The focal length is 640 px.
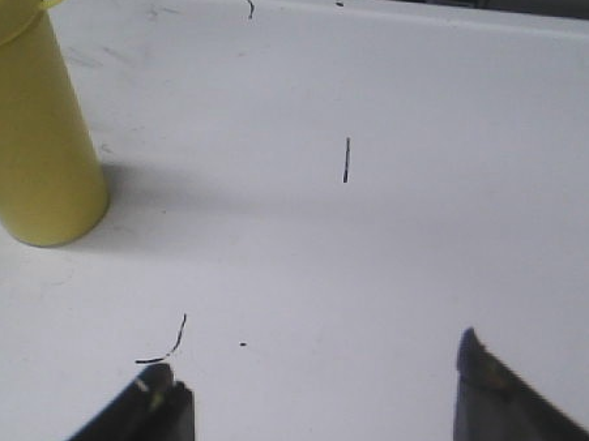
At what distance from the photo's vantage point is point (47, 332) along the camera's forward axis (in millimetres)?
350

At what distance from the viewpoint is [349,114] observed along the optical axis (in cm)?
45.0

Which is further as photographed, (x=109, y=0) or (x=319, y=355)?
(x=109, y=0)

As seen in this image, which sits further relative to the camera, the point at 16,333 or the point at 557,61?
the point at 557,61

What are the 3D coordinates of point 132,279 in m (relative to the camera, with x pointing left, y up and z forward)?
(0.093, -0.034, 0.371)

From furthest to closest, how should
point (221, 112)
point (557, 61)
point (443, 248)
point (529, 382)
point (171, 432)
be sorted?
1. point (557, 61)
2. point (221, 112)
3. point (443, 248)
4. point (529, 382)
5. point (171, 432)

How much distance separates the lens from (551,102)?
1.530ft

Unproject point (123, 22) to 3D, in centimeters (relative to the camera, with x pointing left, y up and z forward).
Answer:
(12.8, 14.8, 48.8)

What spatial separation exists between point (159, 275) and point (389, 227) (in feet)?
0.468

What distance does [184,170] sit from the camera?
416mm

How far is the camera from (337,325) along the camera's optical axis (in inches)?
14.24

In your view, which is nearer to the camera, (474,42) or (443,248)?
(443,248)

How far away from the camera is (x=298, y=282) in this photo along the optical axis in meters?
0.376

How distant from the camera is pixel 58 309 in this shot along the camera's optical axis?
35.7 centimetres

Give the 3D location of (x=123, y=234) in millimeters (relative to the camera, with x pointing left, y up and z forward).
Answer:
(102, -8, 387)

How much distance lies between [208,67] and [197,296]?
0.185 m

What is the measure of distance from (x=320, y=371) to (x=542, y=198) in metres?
0.189

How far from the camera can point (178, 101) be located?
17.67 inches

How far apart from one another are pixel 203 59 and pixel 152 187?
11.9 cm

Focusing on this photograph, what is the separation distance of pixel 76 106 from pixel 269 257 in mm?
136

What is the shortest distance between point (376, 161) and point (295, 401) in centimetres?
17.2

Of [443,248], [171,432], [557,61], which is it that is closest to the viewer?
[171,432]

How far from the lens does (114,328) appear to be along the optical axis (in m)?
0.354
